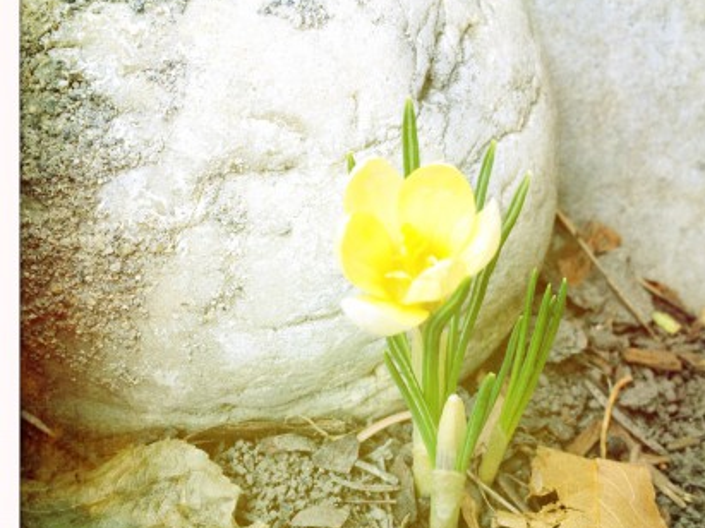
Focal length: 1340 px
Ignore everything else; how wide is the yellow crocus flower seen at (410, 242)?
Best guess: 42 mm.
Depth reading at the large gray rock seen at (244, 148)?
Maybe 341 mm.
